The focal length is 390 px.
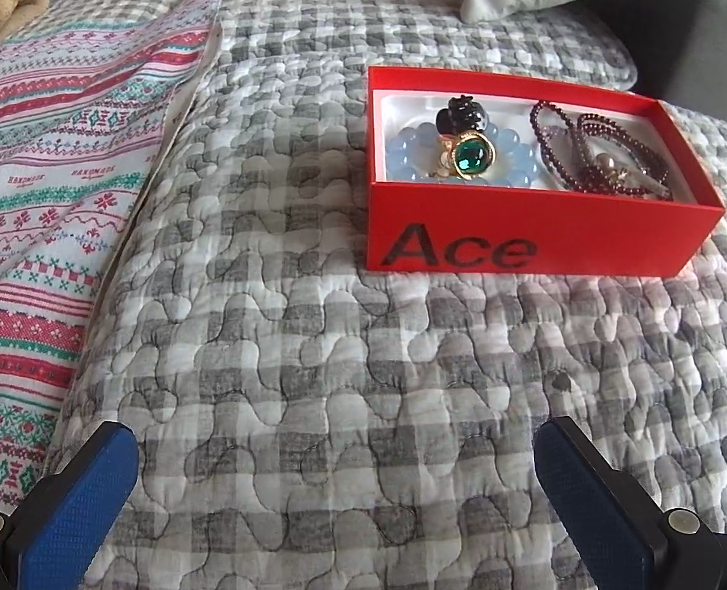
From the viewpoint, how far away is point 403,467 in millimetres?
170

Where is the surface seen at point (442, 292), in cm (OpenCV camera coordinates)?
(3.8, -0.1, 21.9)

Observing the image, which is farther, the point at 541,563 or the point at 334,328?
the point at 334,328

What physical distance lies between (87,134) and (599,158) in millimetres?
398

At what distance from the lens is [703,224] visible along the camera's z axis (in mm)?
187

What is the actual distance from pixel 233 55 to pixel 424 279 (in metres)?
0.31

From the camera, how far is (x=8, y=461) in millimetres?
199

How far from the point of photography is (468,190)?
0.584 feet

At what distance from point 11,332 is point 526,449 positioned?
305 millimetres

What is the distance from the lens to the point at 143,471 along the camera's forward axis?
0.540ft

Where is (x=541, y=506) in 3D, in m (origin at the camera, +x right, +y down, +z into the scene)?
(0.071, 0.084, 0.162)

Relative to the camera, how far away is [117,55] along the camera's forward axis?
1.379 ft

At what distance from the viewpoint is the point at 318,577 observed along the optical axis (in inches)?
5.67

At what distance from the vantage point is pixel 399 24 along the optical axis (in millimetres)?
398

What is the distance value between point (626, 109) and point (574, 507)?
24.4 cm

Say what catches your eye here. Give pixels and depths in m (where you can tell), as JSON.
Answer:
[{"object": "green-stone gold ring", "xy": [470, 157]}, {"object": "pale blue bead bracelet", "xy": [401, 158]}, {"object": "red box", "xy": [535, 241], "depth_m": 0.204}, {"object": "black clip", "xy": [460, 116], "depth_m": 0.203}]

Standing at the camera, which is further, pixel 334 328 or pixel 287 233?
pixel 287 233

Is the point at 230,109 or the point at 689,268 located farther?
the point at 230,109
